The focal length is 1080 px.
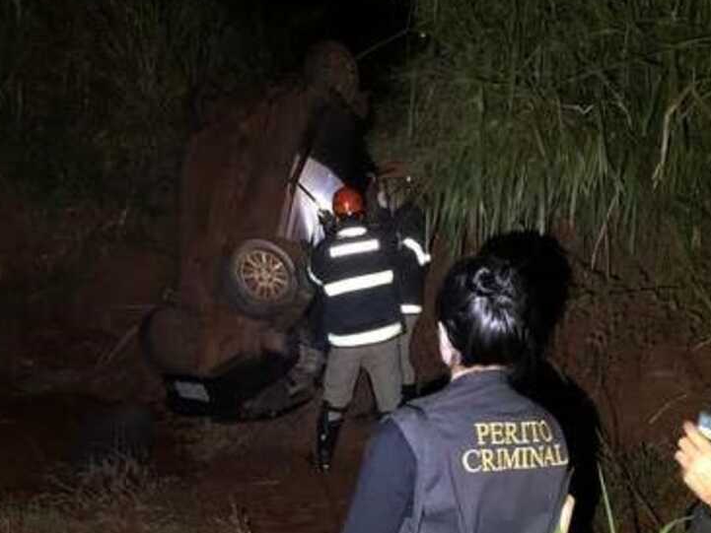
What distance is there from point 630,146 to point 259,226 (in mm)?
2538

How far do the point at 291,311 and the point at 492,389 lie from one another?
14.8 feet

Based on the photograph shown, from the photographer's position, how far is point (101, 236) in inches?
352

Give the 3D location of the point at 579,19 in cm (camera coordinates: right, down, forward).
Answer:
(123, -136, 592)

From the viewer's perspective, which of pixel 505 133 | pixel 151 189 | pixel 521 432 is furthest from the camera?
pixel 151 189

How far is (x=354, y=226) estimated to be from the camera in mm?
5988

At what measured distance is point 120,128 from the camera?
9.02 m

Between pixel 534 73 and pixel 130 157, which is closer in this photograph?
pixel 534 73

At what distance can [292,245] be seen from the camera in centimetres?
693

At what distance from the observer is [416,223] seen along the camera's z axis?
644cm

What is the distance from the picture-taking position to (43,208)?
9.12 metres

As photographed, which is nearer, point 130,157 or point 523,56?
point 523,56

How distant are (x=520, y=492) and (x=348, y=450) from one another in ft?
13.8

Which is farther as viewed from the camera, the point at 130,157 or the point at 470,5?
the point at 130,157

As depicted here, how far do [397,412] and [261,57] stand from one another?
7.34 metres

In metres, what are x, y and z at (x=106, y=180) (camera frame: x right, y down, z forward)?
(-2.09, -0.72, 9.02)

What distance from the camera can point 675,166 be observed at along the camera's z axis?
18.4ft

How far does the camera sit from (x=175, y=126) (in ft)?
29.2

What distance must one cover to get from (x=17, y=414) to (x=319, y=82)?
10.0ft

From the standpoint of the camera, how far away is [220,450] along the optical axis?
6.70 metres

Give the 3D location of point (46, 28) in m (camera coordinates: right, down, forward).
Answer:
(-2.62, -2.02, 9.13)

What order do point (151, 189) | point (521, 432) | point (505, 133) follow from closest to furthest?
point (521, 432)
point (505, 133)
point (151, 189)

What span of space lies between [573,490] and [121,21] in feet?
18.8
